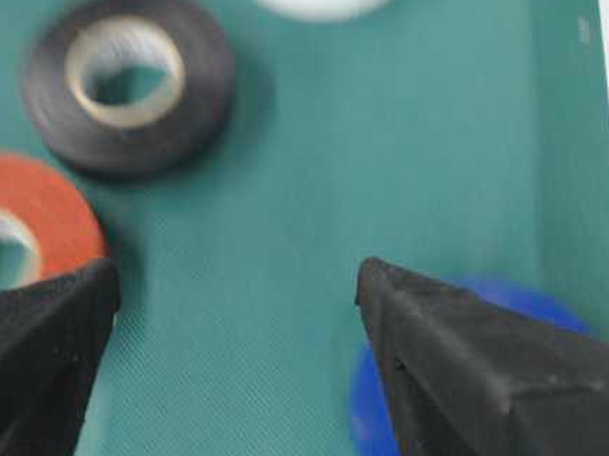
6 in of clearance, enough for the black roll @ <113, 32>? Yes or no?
yes

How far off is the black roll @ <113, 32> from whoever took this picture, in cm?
Roughly 31.0 cm from the viewpoint.

